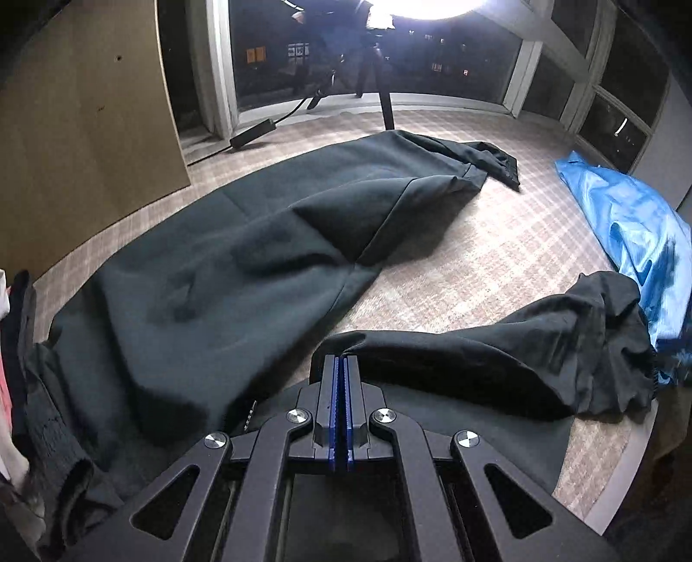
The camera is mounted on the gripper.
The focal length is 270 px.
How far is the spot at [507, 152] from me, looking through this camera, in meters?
Close to 0.433 meters.
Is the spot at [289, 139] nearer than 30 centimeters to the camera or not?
No.
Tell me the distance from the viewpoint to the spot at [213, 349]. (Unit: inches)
Roughly 6.6 inches from the viewpoint.
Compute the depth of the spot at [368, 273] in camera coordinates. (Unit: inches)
Somewhere near 9.1 inches.
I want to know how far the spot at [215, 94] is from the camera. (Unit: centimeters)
Roughly 29.3 centimeters.
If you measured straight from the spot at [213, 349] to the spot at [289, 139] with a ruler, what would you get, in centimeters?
Looks like 34.8 centimeters.
